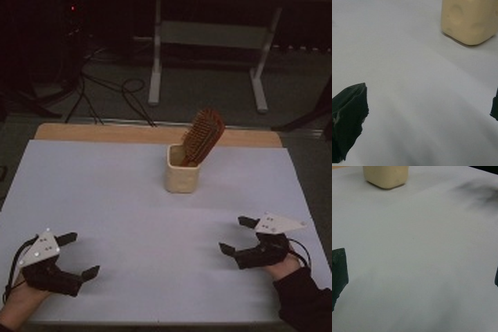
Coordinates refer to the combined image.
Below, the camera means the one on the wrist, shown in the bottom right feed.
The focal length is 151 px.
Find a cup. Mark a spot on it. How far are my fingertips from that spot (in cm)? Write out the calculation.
Where the fingertips would meet: at (420, 259), depth: about 11.4 cm
Cup: at (386, 176), depth: about 30.8 cm
Forward = object depth - fingertip depth = 30.8 - 11.4 = 19.4 cm
Right of the fingertips: about -5.3 cm
Down from the fingertips: about -15.6 cm
Straight-line distance = sqrt(forward^2 + right^2 + down^2) = sqrt(19.4^2 + (-5.3)^2 + (-15.6)^2) = 25.5 cm
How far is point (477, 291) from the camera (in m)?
0.172
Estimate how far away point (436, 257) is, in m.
0.203
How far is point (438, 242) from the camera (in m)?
0.225
